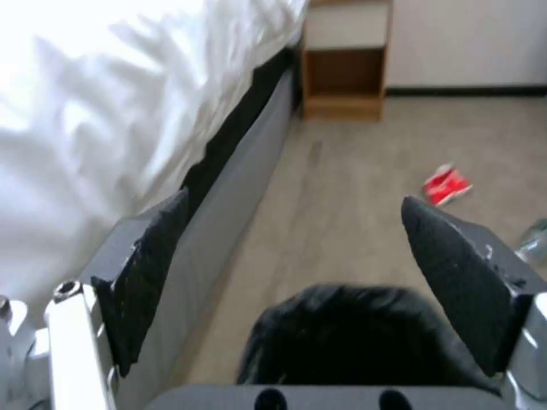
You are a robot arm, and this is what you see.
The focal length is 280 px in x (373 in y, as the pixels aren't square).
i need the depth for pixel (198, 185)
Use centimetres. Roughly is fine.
62
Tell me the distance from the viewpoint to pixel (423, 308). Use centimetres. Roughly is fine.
30
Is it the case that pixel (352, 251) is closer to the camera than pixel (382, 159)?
yes
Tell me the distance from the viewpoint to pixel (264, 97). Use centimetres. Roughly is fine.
108
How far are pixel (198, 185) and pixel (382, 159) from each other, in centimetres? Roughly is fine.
83
